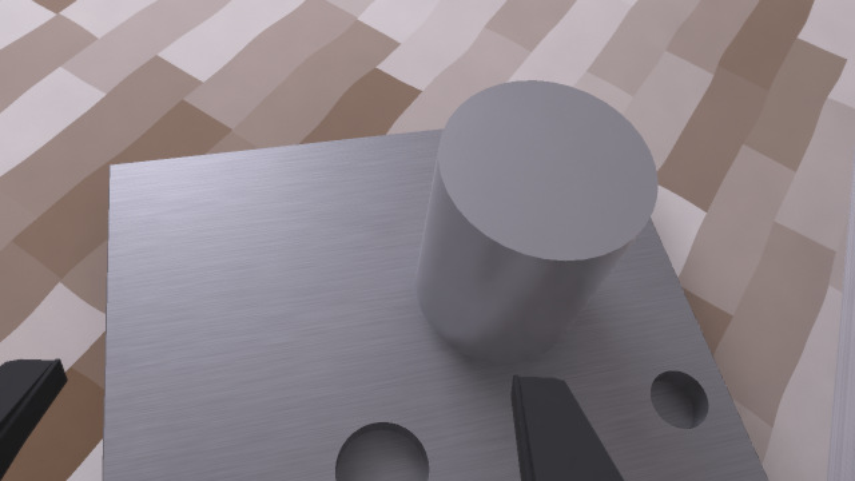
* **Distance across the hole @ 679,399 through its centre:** 17 millimeters
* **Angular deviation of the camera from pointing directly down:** 31°
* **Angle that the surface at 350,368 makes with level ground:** 0°
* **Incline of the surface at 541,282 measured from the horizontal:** 90°
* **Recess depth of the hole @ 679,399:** 10 millimeters
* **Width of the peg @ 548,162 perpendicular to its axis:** 51 millimeters
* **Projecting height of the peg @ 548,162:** 63 millimeters
